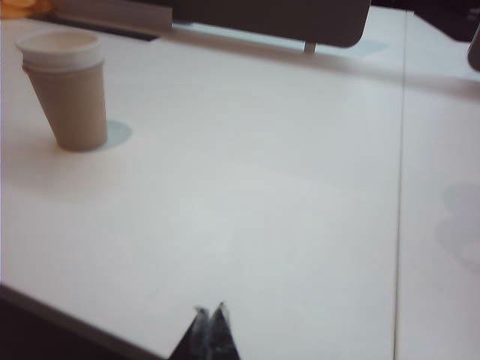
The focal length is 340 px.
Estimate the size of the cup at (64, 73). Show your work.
Actual span: about 12.5 cm
Edges: (55, 30), (80, 150)
Apparent span = sqrt((80 - 55)^2 + (150 - 30)^2) = 123 px
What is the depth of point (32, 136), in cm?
40.2
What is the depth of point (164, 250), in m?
0.275
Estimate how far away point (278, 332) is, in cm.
22.5
